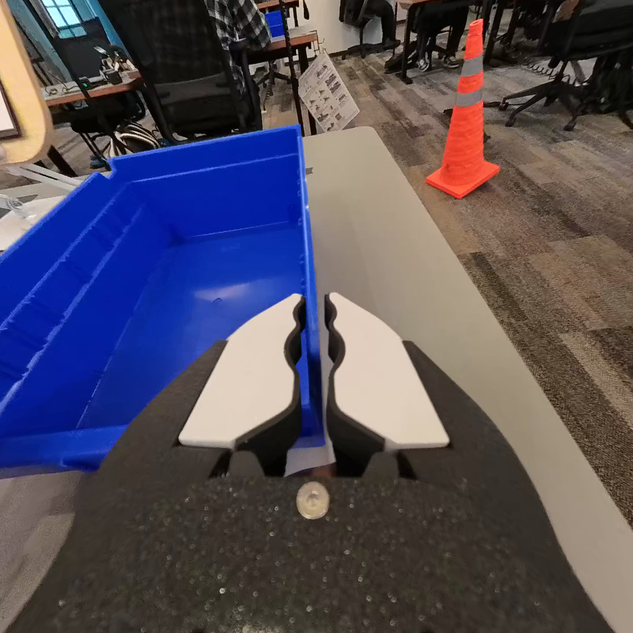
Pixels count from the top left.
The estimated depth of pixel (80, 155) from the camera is 3.21 meters.
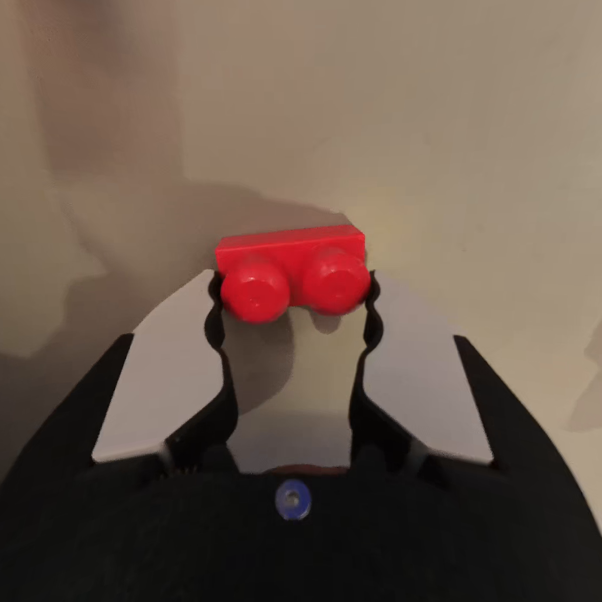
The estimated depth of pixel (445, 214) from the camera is 0.14 meters.
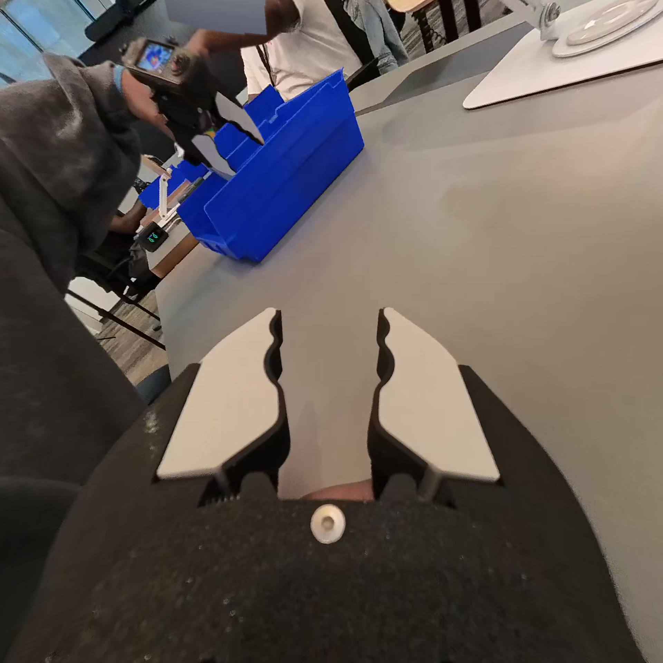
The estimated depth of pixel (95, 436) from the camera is 0.24 meters.
